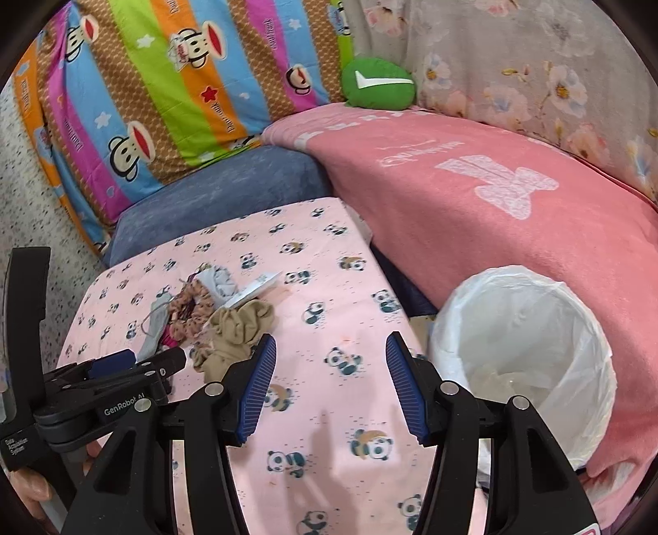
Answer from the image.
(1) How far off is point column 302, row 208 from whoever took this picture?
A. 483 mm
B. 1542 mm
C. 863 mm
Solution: A
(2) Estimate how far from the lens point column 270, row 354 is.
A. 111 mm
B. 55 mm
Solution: A
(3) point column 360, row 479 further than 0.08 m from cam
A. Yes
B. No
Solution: A
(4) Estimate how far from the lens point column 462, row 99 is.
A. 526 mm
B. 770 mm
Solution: B
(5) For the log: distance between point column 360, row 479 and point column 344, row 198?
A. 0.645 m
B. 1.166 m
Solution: A
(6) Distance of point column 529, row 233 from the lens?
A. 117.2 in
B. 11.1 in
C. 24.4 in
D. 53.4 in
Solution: B
